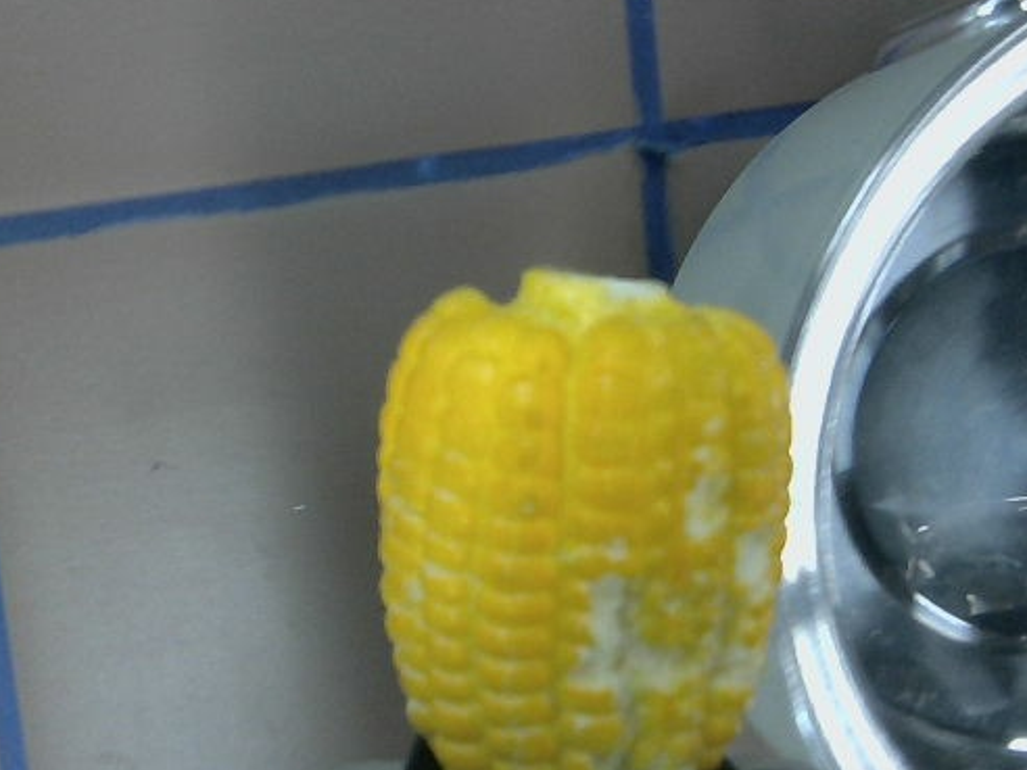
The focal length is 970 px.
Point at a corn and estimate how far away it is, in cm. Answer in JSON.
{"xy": [585, 464], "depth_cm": 9.9}
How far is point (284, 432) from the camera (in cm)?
29.7
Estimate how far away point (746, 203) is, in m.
0.235
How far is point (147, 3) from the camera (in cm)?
28.2
